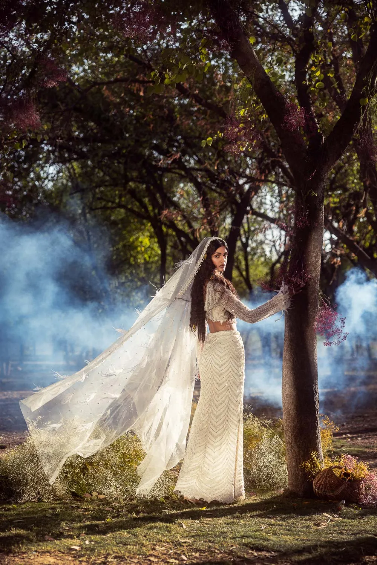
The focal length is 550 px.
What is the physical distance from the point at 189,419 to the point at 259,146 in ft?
15.2

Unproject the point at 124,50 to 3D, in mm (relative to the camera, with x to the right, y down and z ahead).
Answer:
(-1033, -3777, 8992)

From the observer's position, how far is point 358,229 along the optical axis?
18.4m

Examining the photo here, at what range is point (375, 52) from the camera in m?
5.86

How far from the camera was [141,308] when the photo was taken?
29.0 meters

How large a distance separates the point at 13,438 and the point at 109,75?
30.3 ft

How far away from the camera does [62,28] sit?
23.2 feet

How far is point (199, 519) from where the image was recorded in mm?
4965

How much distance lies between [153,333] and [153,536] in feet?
7.51

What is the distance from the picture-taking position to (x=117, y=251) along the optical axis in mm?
27016

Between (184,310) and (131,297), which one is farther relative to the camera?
(131,297)

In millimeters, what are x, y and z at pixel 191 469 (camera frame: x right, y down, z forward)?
(34, 1954, 5789)

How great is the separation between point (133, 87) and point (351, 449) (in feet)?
26.3

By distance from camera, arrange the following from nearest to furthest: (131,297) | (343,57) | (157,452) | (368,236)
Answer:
(157,452)
(343,57)
(368,236)
(131,297)

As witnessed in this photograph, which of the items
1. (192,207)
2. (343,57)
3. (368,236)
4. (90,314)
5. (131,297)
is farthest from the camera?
(131,297)

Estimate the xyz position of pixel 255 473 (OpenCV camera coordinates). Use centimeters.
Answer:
(79, 224, 649)

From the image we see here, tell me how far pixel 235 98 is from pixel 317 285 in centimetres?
268

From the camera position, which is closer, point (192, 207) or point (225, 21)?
point (225, 21)

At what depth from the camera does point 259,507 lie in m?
5.41

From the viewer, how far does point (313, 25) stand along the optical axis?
304 inches

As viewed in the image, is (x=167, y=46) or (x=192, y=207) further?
(x=192, y=207)

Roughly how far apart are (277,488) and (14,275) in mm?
15903

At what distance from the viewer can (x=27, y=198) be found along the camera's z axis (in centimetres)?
2036
